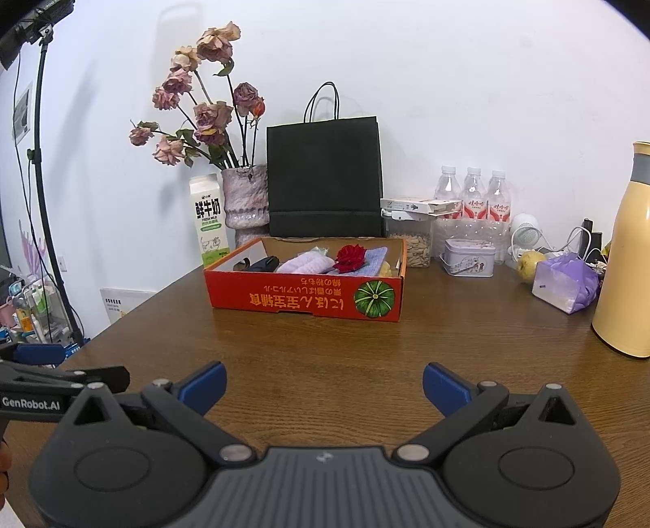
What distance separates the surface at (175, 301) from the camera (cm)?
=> 55.0 centimetres
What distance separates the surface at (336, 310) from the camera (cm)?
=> 44.9 centimetres
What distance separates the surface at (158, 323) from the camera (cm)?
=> 47.1 centimetres
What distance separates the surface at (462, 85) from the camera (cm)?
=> 53.0 centimetres
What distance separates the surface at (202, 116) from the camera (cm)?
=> 50.0 centimetres
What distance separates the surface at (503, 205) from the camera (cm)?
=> 58.1 centimetres
